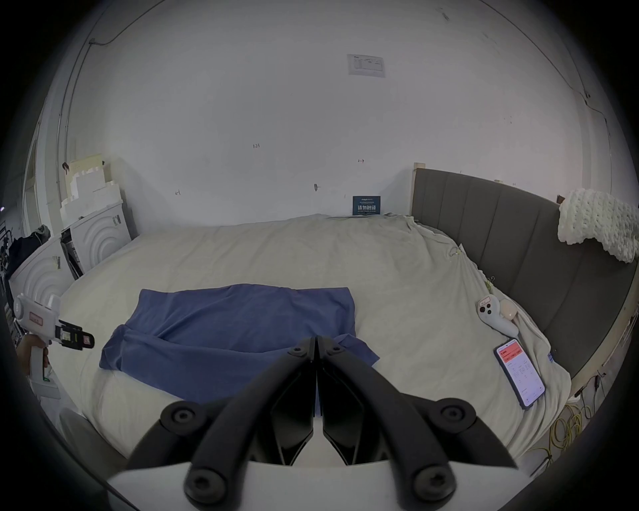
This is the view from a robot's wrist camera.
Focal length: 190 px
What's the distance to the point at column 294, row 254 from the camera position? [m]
0.68 m
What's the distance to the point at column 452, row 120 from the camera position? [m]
0.84 m
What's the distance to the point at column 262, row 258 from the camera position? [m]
0.66 m
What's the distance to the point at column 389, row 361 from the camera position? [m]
0.30 m
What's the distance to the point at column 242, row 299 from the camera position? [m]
0.45 m
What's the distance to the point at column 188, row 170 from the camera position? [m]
0.99 m
